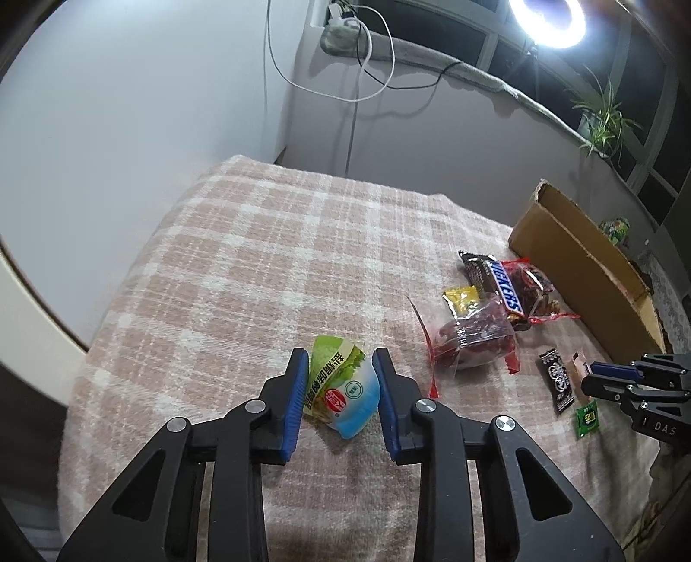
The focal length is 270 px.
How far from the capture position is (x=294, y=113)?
20.99 inches

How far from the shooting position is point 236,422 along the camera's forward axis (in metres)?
0.067

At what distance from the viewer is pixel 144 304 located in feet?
0.421

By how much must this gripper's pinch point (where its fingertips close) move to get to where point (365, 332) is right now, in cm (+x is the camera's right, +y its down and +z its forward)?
(1.5, -0.9, 1.9)

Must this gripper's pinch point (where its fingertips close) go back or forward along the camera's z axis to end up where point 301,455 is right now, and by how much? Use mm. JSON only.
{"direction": "back", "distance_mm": 30}

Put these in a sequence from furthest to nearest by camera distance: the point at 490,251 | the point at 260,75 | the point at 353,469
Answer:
the point at 260,75 > the point at 490,251 > the point at 353,469

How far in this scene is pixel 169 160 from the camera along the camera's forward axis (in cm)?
16.9

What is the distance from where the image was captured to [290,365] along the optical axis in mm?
100

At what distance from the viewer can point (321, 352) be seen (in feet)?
0.357

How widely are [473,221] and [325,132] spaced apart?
1.549ft

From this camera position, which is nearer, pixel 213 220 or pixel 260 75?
pixel 213 220

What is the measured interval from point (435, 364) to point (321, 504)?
0.096m

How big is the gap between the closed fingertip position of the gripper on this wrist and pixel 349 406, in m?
0.038

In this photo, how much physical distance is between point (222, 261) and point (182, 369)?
0.247 feet

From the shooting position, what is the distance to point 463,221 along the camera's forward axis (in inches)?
9.97

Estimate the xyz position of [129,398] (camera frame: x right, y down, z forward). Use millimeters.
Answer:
(-107, 56, 94)

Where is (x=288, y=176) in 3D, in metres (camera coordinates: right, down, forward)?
(-0.049, -0.106, 0.235)

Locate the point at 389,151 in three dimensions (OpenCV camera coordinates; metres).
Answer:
(0.121, -0.339, 0.592)

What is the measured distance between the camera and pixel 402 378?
93 millimetres

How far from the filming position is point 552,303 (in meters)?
0.158

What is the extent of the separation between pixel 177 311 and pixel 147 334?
0.023 metres

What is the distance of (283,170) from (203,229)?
10.7 cm

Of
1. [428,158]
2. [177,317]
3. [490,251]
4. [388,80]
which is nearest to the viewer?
[177,317]

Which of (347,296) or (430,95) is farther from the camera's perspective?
(430,95)

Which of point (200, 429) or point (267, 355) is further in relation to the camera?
point (267, 355)

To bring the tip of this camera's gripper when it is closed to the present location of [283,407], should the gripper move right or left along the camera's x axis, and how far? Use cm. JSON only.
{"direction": "left", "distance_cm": 1.8}

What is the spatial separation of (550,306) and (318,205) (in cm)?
20.7
